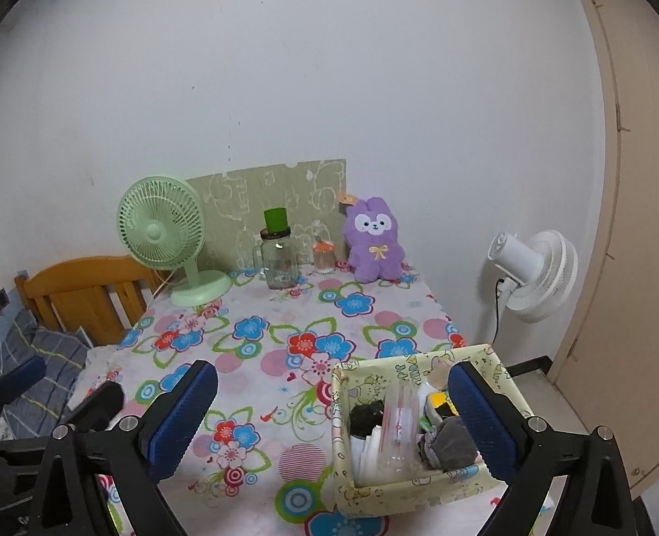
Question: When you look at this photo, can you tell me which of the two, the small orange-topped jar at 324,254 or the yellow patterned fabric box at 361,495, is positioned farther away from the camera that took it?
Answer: The small orange-topped jar

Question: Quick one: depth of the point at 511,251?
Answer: 634 millimeters

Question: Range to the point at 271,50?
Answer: 550 millimeters

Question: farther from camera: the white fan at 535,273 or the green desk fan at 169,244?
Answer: The white fan

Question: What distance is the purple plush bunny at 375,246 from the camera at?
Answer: 652 millimeters

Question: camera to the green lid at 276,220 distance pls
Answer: 611 millimeters

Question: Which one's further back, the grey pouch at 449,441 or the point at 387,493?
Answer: The grey pouch at 449,441

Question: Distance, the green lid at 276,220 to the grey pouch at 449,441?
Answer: 536 millimeters

